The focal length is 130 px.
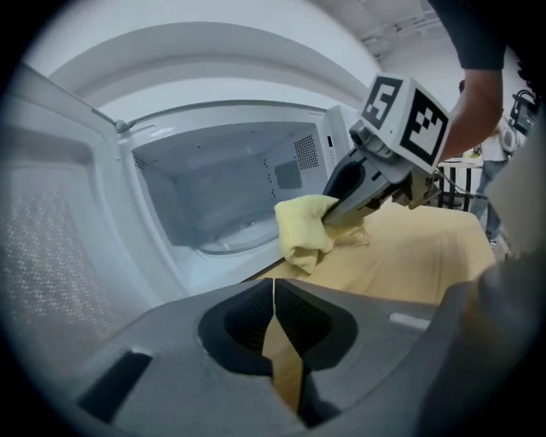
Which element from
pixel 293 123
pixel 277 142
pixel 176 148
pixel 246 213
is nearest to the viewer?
pixel 176 148

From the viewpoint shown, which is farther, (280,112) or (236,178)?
(236,178)

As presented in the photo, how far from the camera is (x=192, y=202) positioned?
1.171 feet

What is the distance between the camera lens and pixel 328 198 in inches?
6.48

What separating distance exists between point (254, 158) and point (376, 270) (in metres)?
0.44

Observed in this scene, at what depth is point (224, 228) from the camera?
0.33 meters

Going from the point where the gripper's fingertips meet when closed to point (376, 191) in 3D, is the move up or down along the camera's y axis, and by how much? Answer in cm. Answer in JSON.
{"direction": "up", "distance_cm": 7.9}

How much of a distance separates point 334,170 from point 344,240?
0.434ft

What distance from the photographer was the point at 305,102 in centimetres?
18.2

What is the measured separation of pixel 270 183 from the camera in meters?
0.43

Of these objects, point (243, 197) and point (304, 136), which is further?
point (243, 197)

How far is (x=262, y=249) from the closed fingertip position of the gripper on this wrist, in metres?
0.09

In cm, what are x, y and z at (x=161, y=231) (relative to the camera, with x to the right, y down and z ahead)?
(-13.7, 1.9, 12.9)

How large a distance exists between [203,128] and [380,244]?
31.9cm

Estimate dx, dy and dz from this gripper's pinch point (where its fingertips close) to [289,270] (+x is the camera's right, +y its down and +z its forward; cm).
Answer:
(1.9, 3.4, 8.7)

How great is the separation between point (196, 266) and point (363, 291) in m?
0.24

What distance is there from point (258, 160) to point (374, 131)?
38.6cm

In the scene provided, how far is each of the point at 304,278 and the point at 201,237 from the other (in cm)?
25.6

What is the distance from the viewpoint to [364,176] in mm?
127

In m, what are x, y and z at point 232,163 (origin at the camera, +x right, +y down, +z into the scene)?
(-0.132, -0.173, 0.392)

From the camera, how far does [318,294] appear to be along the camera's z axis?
0.247ft

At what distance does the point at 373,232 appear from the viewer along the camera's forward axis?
0.730ft

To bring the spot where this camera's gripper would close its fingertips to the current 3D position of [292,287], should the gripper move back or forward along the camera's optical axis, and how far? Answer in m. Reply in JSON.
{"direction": "back", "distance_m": 0.022}

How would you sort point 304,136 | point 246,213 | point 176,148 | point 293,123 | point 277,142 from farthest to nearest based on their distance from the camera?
point 246,213
point 277,142
point 304,136
point 293,123
point 176,148

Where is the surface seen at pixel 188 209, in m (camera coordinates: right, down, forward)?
(-0.257, -0.021, 0.353)

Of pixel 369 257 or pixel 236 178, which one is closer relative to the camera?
pixel 369 257

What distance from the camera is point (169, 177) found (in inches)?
10.23
